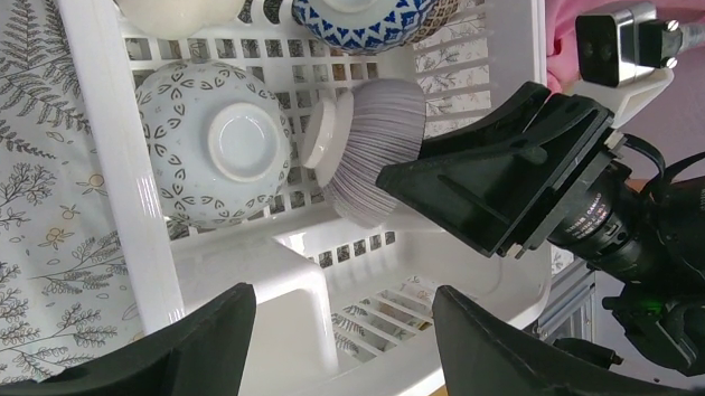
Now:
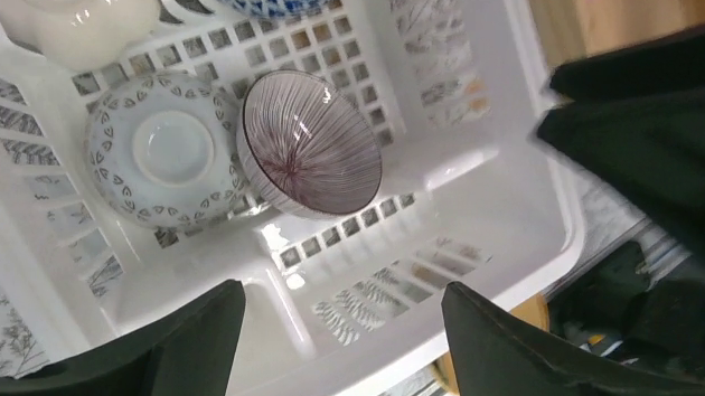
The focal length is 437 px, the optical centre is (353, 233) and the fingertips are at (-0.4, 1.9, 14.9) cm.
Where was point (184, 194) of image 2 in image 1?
[238, 189]
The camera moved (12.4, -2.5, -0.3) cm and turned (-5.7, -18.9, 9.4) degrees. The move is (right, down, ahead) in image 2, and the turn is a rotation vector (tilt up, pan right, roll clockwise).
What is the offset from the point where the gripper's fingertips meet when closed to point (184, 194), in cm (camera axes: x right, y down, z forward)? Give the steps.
Same point in image 1: (238, 189)
Lens distortion: small
Without the rotation = (238, 189) rotated by (5.7, 18.9, -9.4) degrees = (375, 154)
Disparity in x = 375 − 184 = 191 px
Pixels from centre = 375 − 353 = 22 px
Depth = (focal length × move right − pixels from centre × move ahead) ÷ disparity = (437 × 12.4 − 22 × (-0.3)) ÷ 191 = (5418.8 − (-6.6)) ÷ 191 = 5425.4 ÷ 191 = 28.4 cm
Right of the camera = (x − centre x) × depth ÷ focal length = (184 − 353) × 28.4 ÷ 437 = -11.0 cm
Down from the camera = (y − centre y) × depth ÷ focal length = (194 − 233) × 28.4 ÷ 437 = -2.5 cm
From the fingertips = (right, down, depth) − fingertips = (-11.0, -2.5, 28.4) − (-0.4, 1.9, 14.9) = (-10.6, -4.4, 13.5) cm
Between the fingers? no
